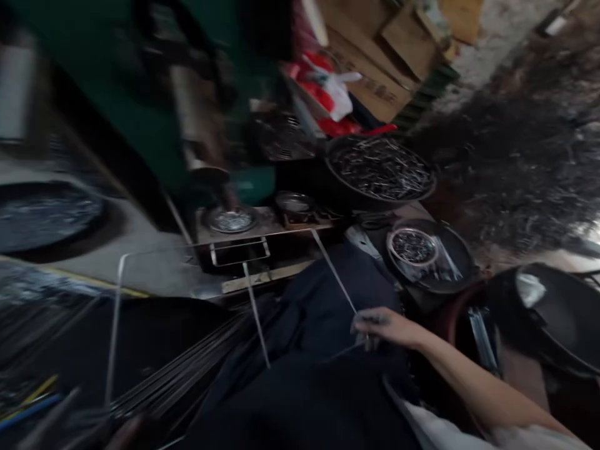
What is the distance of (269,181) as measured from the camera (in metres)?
0.86

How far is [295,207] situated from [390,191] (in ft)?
1.44

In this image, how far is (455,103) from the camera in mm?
1263

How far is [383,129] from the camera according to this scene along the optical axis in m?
0.76

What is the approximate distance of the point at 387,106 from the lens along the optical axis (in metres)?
0.85

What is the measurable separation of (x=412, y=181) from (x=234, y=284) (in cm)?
85.0

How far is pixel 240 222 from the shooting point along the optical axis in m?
0.89

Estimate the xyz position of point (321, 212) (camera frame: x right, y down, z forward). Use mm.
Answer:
(102, -76, 917)

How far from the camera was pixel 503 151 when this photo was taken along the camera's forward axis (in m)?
0.99

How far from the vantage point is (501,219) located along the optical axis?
0.90 meters

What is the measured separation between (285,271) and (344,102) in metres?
0.82

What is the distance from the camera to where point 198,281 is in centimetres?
96.6

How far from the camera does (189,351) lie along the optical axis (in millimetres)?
412

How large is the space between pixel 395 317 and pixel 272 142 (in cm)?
61.7

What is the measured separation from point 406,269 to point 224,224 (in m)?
0.74

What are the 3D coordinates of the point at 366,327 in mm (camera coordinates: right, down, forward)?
(116, 238, 327)

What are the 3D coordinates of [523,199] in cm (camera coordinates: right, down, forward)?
(126.1, -19.7, 82.8)
